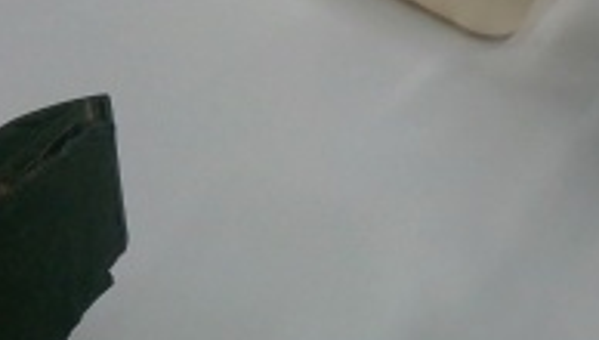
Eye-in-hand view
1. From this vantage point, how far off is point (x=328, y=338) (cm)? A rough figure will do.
22 cm or so.
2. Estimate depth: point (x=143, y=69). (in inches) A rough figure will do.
That's 12 in.
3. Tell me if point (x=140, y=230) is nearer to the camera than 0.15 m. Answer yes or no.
No.
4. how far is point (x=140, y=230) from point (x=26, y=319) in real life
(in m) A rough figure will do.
Just about 0.17 m.
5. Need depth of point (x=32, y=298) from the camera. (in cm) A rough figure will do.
Depth: 8 cm.
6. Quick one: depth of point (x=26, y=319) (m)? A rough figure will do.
Roughly 0.08 m from the viewpoint.
